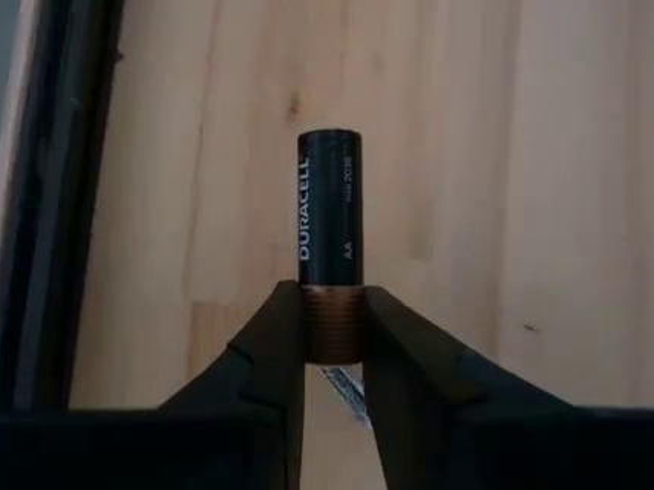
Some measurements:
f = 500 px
### Quick check: the black-and-copper cylindrical battery wider than 2.4 cm? Answer yes or no.
No

### How long is the black-and-copper cylindrical battery from one end to the other? No need to be exact.
5 cm

